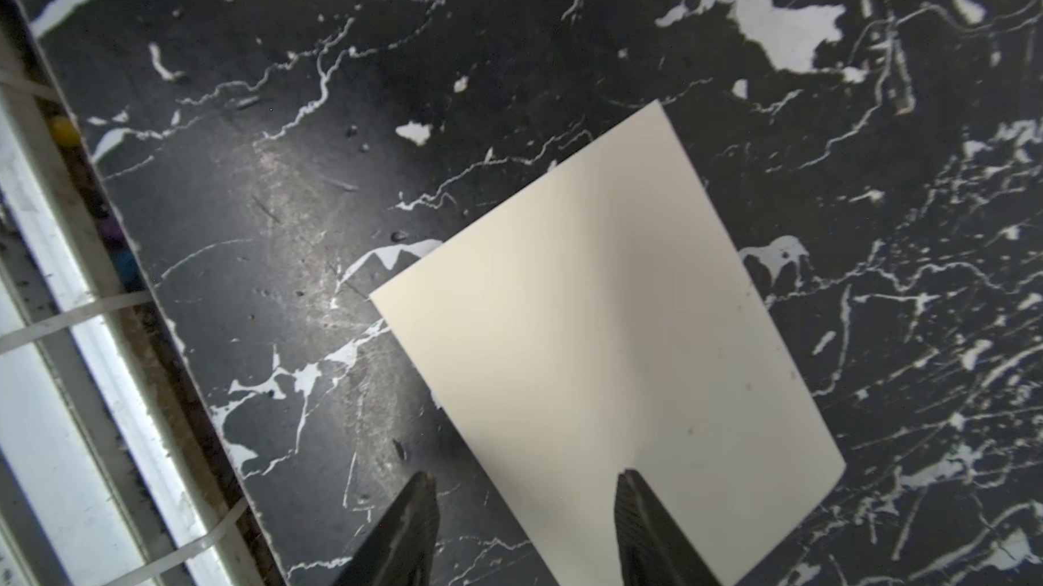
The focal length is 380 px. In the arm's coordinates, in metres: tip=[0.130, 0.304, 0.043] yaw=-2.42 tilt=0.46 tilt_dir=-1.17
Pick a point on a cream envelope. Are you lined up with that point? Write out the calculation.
Cream envelope: pixel (584, 328)
Going straight down, the gripper lands at: (515, 434)
Offset right in the image ≈ 0.023 m
Offset up in the image ≈ 0.033 m
Image right, in the arm's axes = (cos(yaw), sin(yaw)) = (cos(-2.42), sin(-2.42)) = (-0.751, -0.661)
Image up, in the arm's axes = (-sin(yaw), cos(yaw)) = (0.661, -0.751)
Move = offset right · image right + offset up · image up = 0.023 · (-0.751, -0.661) + 0.033 · (0.661, -0.751) = (0.005, -0.040) m
Goal = tip + move = (0.130, 0.304) + (0.005, -0.040) = (0.135, 0.264) m
Distance to move = √(0.005² + (-0.040)²) = 0.040 m
Lined up (within 0.02 m)? 0.040 ≥ 0.02, so no
